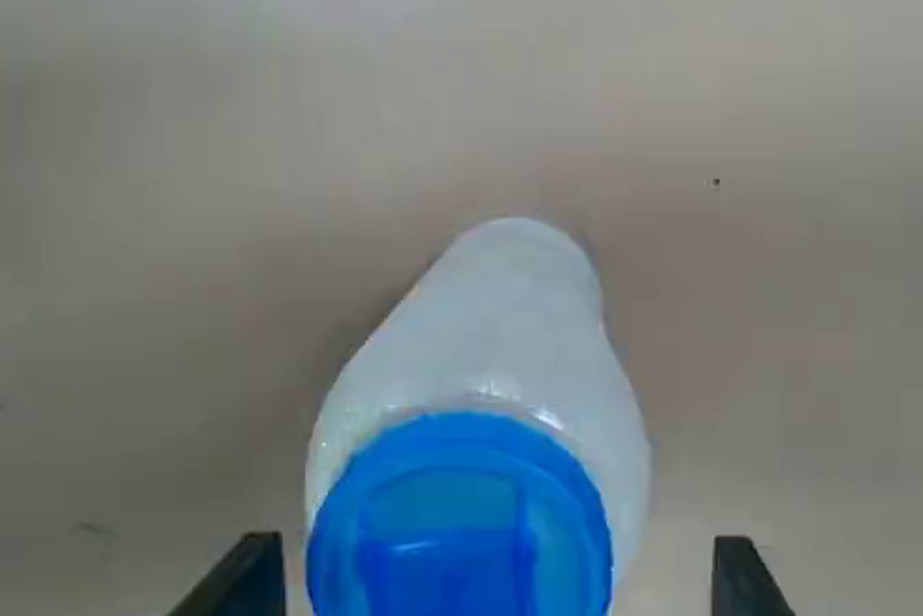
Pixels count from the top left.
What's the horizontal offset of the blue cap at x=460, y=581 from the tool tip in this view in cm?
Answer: I'd say 0.6 centimetres to the left.
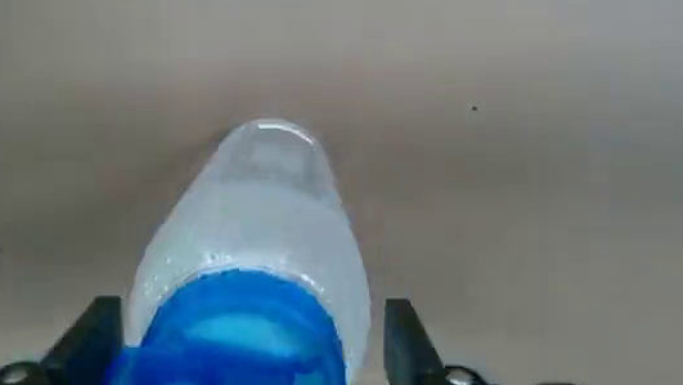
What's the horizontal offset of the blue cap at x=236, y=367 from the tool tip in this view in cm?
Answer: I'd say 0.3 centimetres to the left.
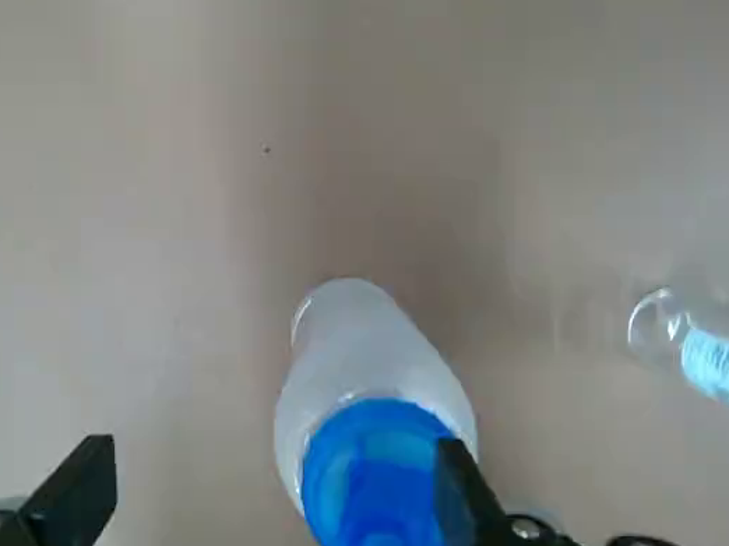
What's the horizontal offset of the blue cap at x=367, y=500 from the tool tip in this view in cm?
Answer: I'd say 2.7 centimetres to the right.
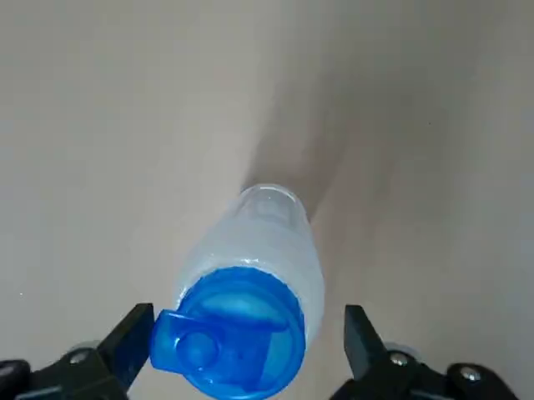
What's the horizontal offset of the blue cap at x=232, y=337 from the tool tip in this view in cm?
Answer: I'd say 0.6 centimetres to the left.
